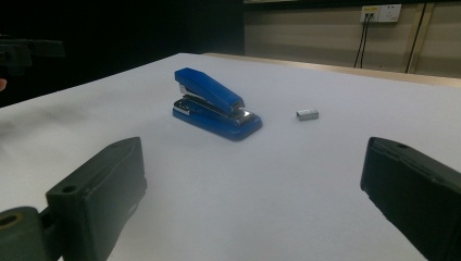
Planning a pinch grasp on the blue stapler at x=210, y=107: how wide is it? 55 mm
